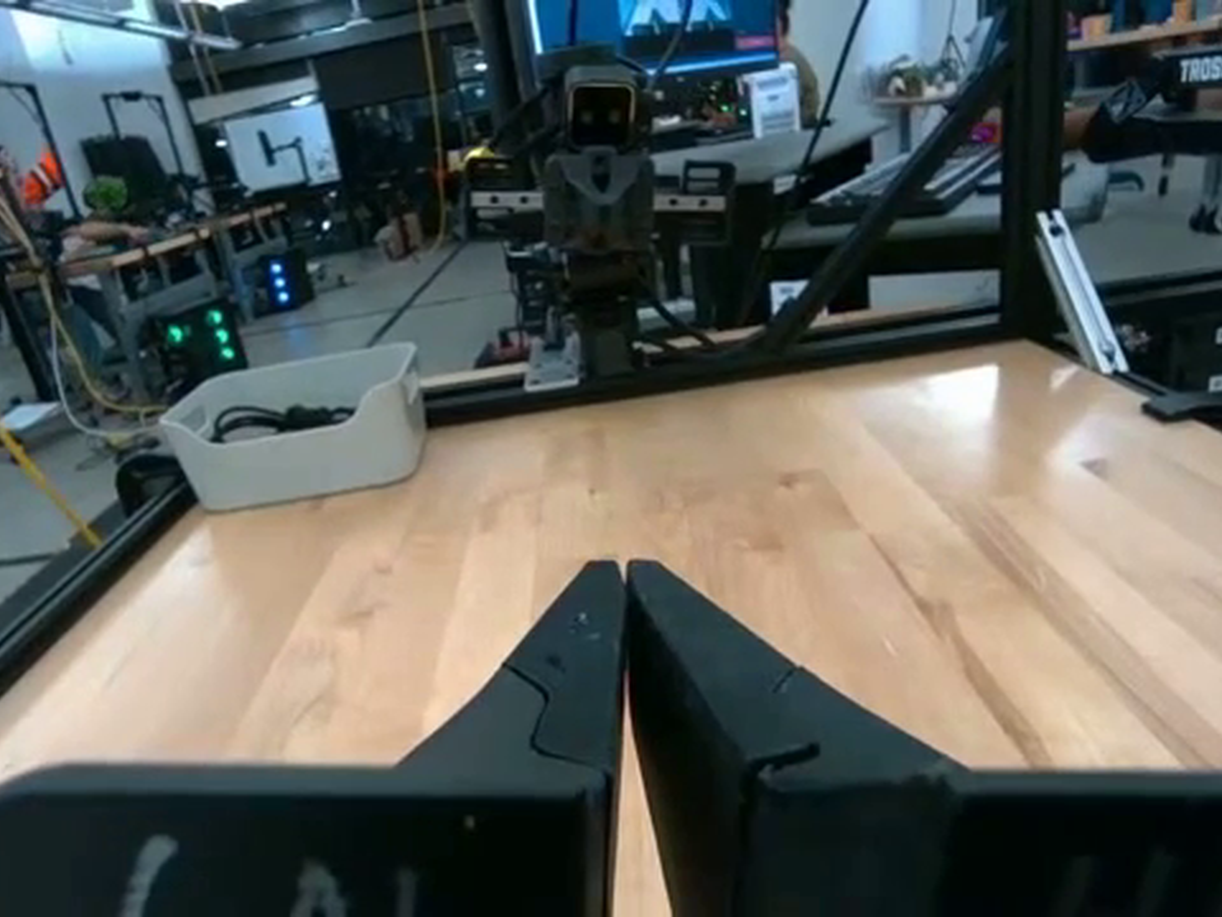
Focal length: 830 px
the white bin width (real) ... 8 inches
